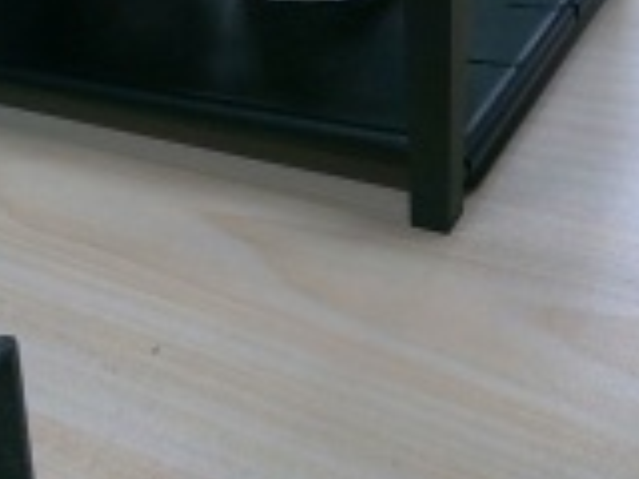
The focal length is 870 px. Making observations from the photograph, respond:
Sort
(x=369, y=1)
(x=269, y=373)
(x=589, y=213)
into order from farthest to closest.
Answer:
(x=369, y=1), (x=589, y=213), (x=269, y=373)

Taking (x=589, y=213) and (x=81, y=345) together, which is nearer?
(x=81, y=345)

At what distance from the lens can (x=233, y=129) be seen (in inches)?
8.98

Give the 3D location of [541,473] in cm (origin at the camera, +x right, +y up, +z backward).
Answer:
(3.9, -4.1, -14.8)

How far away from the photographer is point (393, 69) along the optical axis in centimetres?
24.5

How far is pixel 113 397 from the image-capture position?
0.563ft

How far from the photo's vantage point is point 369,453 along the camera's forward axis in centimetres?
15.4

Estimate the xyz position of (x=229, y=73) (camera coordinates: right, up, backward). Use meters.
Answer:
(-0.026, 0.047, -0.254)

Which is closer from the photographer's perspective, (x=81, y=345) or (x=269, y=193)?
(x=81, y=345)

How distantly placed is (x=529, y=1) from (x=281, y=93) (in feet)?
0.287

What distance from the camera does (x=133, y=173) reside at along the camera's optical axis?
0.237 m

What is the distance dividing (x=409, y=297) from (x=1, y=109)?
0.506 ft

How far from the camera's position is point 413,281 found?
191 millimetres

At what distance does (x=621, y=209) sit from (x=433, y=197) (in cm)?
4.6

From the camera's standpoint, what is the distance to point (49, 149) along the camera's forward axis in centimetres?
25.1

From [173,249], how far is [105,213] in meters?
0.026

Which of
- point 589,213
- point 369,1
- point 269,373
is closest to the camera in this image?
point 269,373

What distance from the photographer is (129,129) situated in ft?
0.833

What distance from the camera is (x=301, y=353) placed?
0.176 meters

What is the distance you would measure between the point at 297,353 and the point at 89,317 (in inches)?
1.92

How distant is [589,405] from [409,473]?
0.121 ft

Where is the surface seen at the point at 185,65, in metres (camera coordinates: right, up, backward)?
(-0.039, 0.051, -0.262)

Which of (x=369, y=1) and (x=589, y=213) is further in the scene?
(x=369, y=1)
